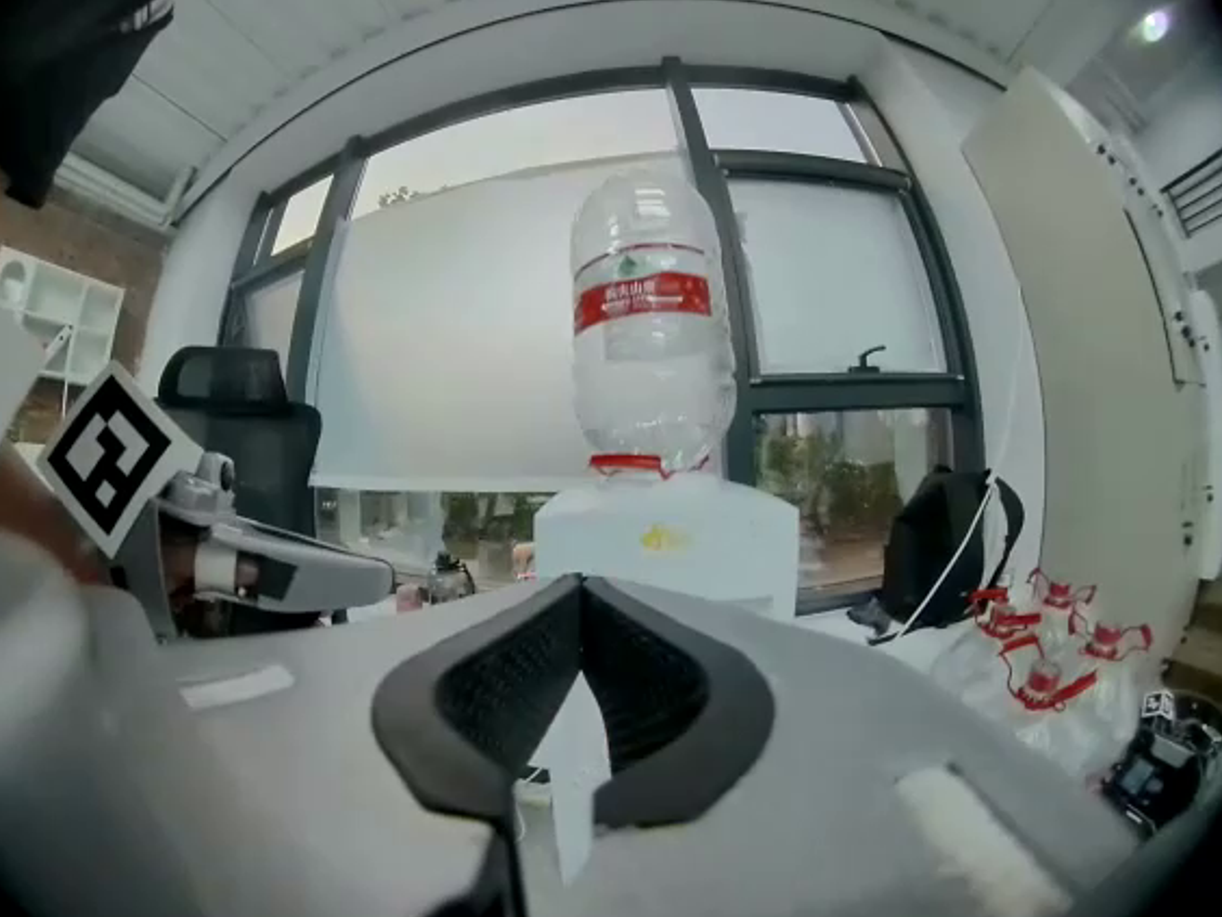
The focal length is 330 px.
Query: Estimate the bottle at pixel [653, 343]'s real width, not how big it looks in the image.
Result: Somewhere near 20.3 cm.
